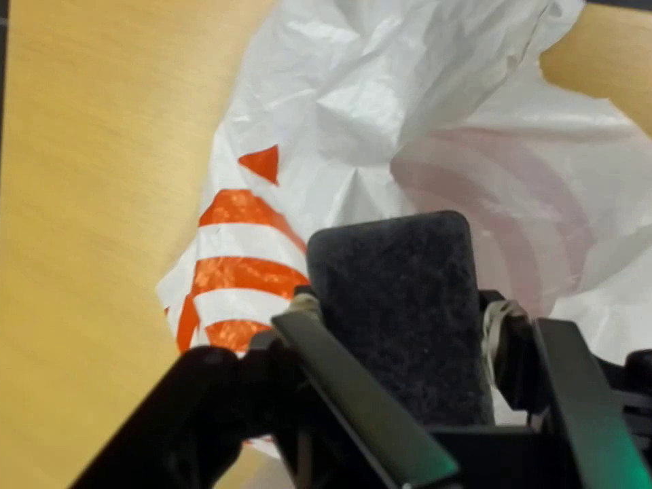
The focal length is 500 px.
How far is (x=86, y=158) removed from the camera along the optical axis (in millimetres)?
548

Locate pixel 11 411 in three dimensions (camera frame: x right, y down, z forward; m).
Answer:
(-0.427, 0.226, 0.659)

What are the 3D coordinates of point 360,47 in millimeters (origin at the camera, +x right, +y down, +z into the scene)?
(20, -114, 291)

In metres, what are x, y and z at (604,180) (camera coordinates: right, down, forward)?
(0.203, -0.046, 0.373)

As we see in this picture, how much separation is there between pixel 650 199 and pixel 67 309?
60.2 centimetres

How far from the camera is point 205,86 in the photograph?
1.578 ft

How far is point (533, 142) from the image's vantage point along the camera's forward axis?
1.265 ft

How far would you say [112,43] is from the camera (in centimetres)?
51.0

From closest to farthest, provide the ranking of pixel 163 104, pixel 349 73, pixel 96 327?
pixel 349 73 → pixel 163 104 → pixel 96 327

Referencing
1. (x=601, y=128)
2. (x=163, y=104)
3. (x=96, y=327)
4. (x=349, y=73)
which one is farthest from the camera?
(x=96, y=327)

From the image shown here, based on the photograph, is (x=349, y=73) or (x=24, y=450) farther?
(x=24, y=450)

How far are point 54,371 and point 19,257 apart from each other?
151mm

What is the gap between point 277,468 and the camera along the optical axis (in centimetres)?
48.6

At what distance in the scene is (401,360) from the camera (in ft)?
0.494

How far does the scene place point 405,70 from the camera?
28.2 centimetres

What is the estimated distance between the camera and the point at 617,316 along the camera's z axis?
0.351 m

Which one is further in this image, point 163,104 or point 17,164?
point 17,164

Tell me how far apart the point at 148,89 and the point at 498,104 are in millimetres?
339

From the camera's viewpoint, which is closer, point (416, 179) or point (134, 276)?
point (416, 179)

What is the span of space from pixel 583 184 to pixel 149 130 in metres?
0.406

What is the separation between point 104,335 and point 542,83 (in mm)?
522

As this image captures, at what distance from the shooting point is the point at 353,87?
286mm

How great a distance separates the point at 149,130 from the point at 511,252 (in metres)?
0.370
